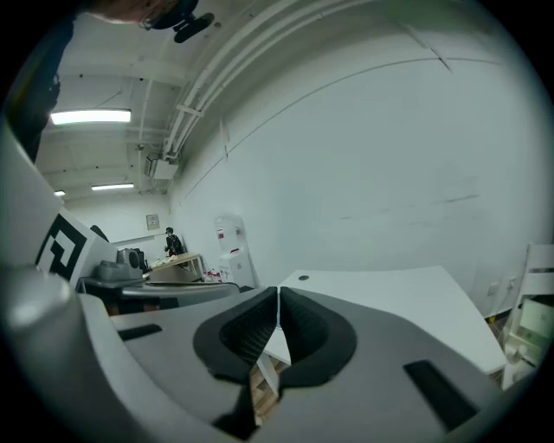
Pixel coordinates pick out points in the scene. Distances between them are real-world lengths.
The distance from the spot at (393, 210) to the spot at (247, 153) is 1453 mm.
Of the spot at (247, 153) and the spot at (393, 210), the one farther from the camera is the spot at (247, 153).
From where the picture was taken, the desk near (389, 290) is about 429 mm away.
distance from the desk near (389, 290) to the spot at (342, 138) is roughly 963 mm
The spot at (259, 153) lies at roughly 1248 mm from the camera.
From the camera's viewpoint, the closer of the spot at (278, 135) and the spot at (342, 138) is the spot at (342, 138).
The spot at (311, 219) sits 1026 mm from the camera.
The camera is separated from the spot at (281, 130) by 1057 mm.
